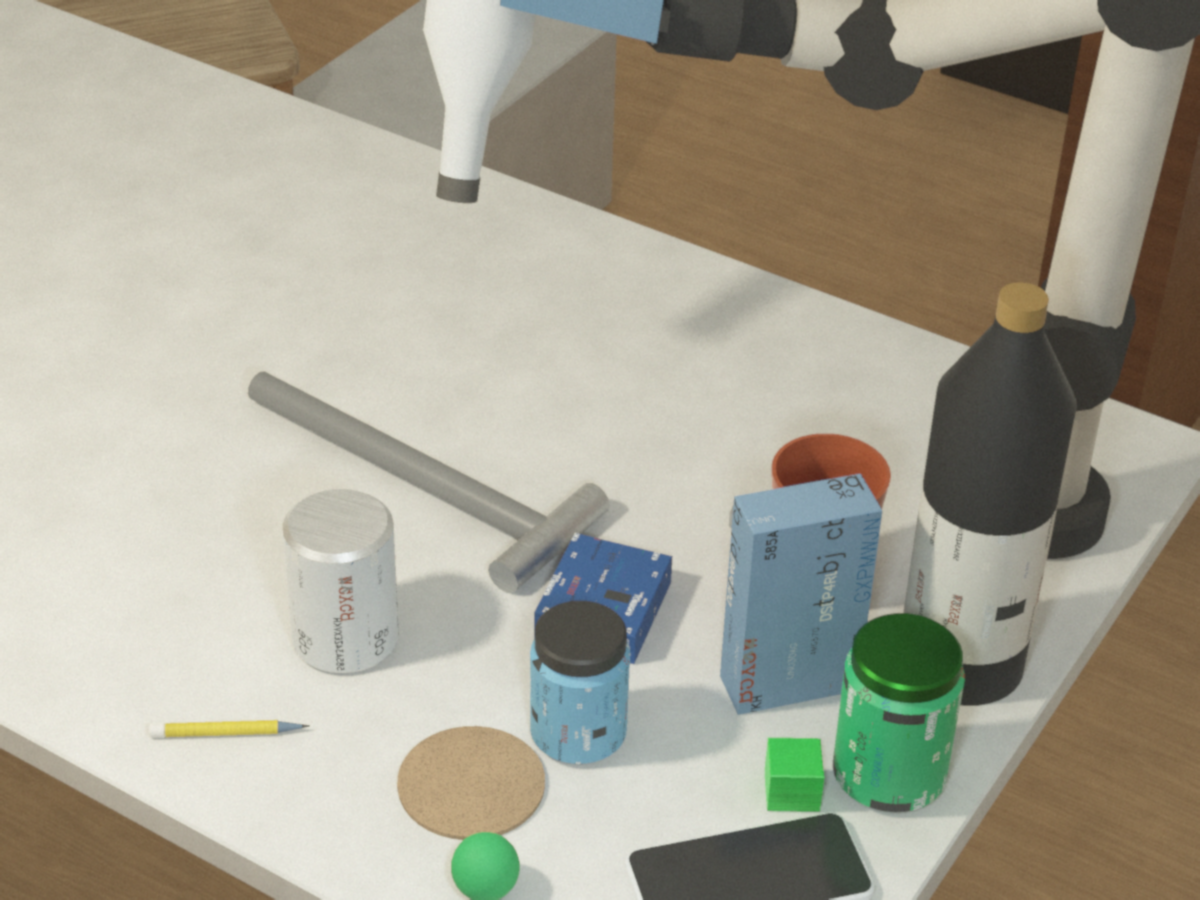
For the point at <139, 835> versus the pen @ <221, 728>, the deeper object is the point at <139, 835>.
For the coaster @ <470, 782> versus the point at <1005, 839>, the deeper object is the point at <1005, 839>.
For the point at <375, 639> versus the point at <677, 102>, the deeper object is the point at <677, 102>.
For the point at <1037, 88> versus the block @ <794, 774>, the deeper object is the point at <1037, 88>.
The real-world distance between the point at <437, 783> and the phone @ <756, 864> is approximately 0.7 ft.
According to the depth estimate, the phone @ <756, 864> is 4.7 ft from the camera.
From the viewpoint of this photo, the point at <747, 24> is 5.2 ft away.
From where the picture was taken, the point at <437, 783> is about 4.9 ft away.
